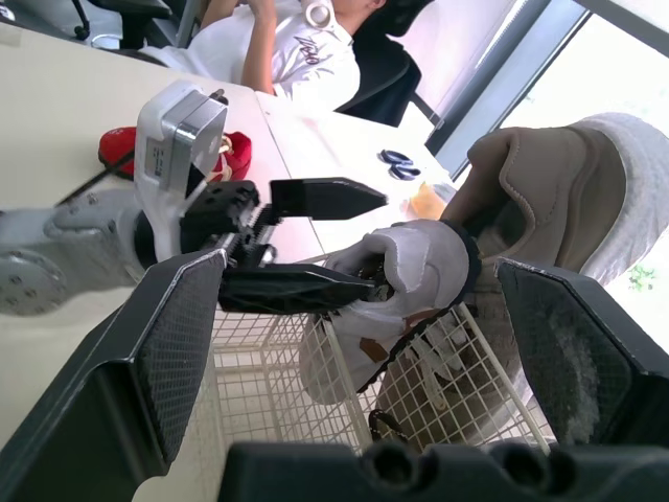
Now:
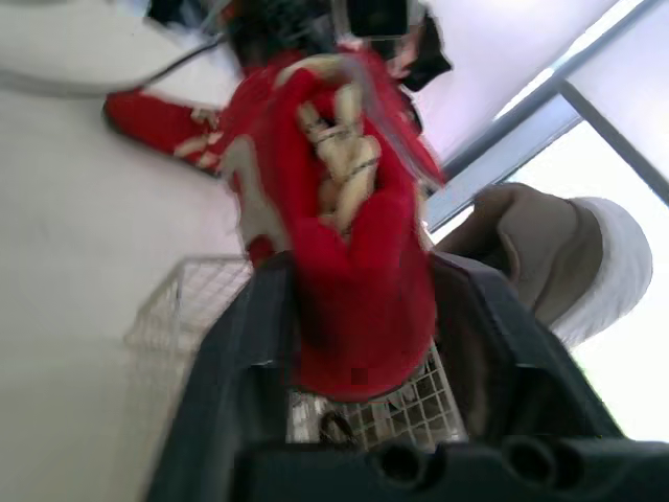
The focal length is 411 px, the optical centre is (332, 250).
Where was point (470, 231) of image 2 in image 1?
[476, 188]
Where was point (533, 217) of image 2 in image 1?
[535, 158]
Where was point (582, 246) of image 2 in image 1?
[598, 172]
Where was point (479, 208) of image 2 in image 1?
[477, 163]
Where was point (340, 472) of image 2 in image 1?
on the gripper
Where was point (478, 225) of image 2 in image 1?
[481, 180]
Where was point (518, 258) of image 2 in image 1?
[530, 206]
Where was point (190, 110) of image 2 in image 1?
hidden
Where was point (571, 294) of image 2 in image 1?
[598, 227]
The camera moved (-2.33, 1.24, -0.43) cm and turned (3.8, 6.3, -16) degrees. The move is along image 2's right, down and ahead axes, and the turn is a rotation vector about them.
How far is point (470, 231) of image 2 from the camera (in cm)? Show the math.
Match in image 1: (476, 188)
Lens distortion: small
Corrected for the turn = (476, 188) rotated by (-3.8, -6.3, 16) degrees = (434, 251)
Disparity in x = 434 - 470 = -36 px
Pixels from centre = 434 - 332 = 102 px
Depth = (focal length * move right - pixels from centre * move ahead) / disparity = (411 * (-2.33) - 102 * (-0.43)) / (-36) = (-957.63 - (-43.86)) / (-36) = -913.77 / (-36) = 25.4 cm
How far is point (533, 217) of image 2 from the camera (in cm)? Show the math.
Match in image 1: (535, 158)
Lens distortion: small
Corrected for the turn = (535, 158) rotated by (-3.8, -6.3, 16) degrees = (493, 239)
Disparity in x = 493 - 533 = -40 px
Pixels from centre = 493 - 332 = 161 px
Depth = (focal length * move right - pixels from centre * move ahead) / disparity = (411 * (-2.33) - 161 * (-0.43)) / (-40) = (-957.63 - (-69.23)) / (-40) = -888.4 / (-40) = 22.2 cm
